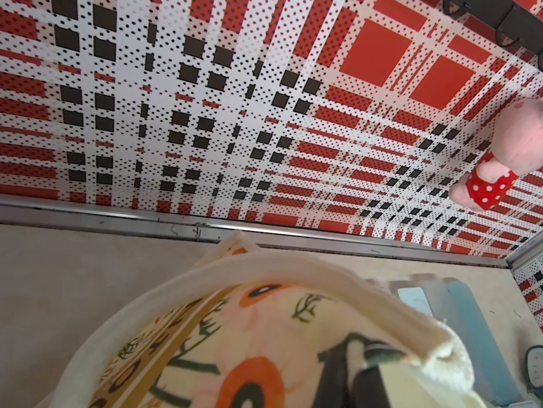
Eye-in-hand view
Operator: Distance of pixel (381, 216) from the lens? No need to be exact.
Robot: 675 mm.
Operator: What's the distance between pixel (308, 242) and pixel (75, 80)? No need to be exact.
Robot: 416 mm.
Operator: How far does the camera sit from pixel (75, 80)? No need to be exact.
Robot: 410 mm.
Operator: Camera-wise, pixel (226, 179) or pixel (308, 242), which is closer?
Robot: Pixel (226, 179).
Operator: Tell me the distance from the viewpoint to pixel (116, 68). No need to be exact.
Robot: 399 mm.
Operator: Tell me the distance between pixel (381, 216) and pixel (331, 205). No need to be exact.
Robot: 128 mm.
